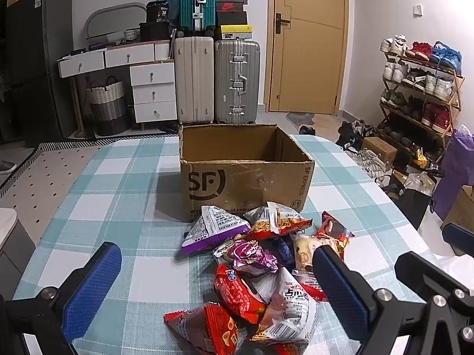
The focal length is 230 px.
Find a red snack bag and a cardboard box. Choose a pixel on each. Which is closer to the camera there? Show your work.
Red snack bag: pixel (208, 327), depth ≈ 16.3 cm
Cardboard box: pixel (233, 168), depth ≈ 31.5 cm
Compare the depths: 16.3 < 31.5
Closer: red snack bag
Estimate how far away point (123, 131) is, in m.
1.842
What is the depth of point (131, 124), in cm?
189.7
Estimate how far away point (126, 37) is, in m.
1.571
